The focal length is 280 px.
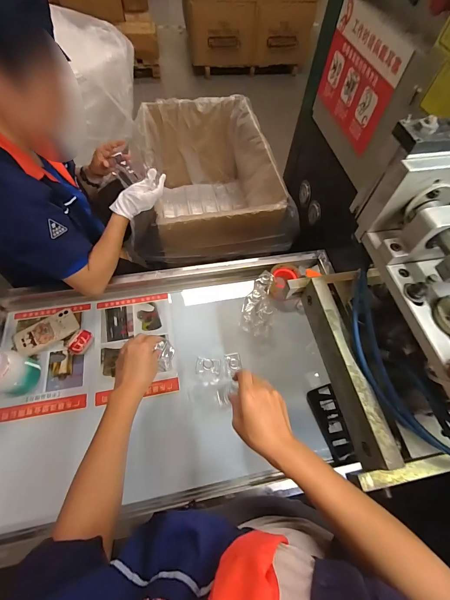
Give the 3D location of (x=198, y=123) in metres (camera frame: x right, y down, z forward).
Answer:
(-0.106, -0.709, 1.108)

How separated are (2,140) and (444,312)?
859 mm

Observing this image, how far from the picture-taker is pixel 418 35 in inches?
20.28

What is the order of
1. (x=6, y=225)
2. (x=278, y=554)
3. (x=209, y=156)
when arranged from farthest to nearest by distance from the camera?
(x=209, y=156) > (x=6, y=225) > (x=278, y=554)

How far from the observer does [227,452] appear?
641mm

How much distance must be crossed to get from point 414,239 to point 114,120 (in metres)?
1.22

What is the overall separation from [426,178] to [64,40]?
54.36 inches

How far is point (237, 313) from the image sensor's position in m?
0.78

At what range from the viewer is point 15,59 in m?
0.52

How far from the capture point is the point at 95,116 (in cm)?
110.6

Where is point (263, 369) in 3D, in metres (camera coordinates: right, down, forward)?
(0.103, 0.186, 0.738)

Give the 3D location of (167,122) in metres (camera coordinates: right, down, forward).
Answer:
(-0.231, -0.707, 1.100)

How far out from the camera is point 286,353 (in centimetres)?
73.6

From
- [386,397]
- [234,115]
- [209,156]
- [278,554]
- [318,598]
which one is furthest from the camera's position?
[209,156]

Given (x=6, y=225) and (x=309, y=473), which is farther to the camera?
(x=6, y=225)

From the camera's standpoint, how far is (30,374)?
644mm

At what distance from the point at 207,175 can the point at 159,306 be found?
80.0cm

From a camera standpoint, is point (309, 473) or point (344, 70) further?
point (344, 70)

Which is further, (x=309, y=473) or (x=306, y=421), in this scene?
(x=306, y=421)

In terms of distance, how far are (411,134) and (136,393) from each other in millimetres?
522

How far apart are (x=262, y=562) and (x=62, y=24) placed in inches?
66.09

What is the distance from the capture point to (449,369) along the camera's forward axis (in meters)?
0.30

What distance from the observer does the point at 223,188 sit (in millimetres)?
1336
